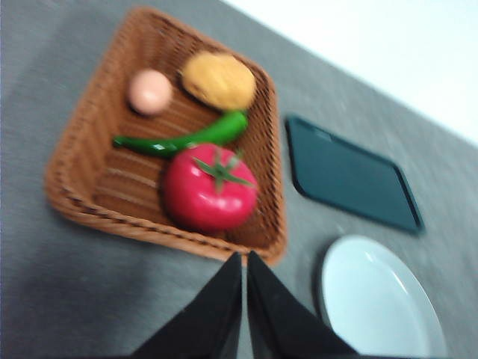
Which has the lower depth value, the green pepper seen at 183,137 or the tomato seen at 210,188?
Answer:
It looks like the tomato is nearer.
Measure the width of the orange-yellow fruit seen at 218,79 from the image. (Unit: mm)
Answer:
About 63 millimetres across.
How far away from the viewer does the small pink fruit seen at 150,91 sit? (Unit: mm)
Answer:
It's about 342 millimetres away.
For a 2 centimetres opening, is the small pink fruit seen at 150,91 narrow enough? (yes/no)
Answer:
no
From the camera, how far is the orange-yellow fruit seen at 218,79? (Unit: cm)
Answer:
Somewhere near 38.5 centimetres.
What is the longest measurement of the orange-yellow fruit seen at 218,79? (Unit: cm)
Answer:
close to 9.2 centimetres
